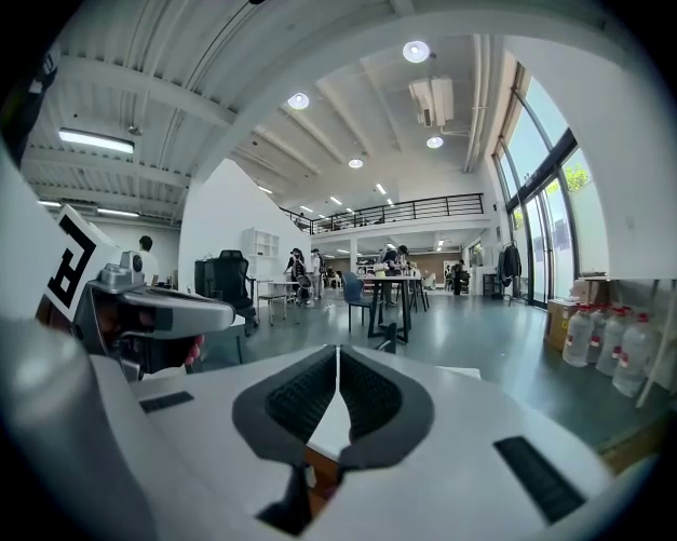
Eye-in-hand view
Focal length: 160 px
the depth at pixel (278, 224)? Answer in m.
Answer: 4.56 metres
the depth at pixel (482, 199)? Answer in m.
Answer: 4.20 metres
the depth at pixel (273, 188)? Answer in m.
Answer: 8.11 metres
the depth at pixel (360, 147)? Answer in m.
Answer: 5.78 metres
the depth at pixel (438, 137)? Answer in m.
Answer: 3.54 metres
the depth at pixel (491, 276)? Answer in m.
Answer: 3.85 metres
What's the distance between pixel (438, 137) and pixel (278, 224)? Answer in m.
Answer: 5.56 metres
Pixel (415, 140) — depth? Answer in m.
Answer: 4.70 metres
